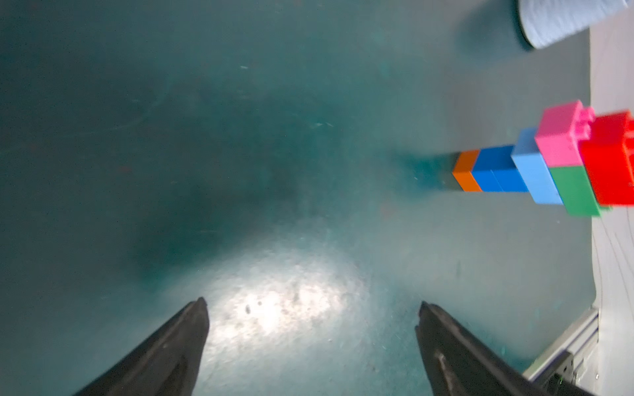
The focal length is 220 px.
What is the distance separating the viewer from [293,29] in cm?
15.5

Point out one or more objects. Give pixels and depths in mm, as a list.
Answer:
- toy blocks [548,165]: 172 mm

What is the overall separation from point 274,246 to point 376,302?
0.107 meters

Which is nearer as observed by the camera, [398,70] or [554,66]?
[398,70]

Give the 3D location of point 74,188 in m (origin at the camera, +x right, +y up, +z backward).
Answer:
(-0.114, 0.002, -0.105)

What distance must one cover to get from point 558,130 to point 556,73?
0.352m

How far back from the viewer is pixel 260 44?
0.474 ft

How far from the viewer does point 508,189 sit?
21.1 centimetres

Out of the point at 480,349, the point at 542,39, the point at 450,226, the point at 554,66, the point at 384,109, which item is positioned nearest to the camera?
the point at 480,349

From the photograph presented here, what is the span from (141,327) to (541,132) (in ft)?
0.945

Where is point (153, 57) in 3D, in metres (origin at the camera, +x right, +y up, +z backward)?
(-0.087, 0.068, -0.118)

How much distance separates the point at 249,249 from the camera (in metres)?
0.143

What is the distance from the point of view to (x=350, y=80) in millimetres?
178

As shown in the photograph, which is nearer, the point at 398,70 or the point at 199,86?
the point at 199,86

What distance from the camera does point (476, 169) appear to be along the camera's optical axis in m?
0.222

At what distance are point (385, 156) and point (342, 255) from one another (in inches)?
3.51

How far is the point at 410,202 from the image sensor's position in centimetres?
21.1

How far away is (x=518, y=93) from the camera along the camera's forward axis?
12.24 inches
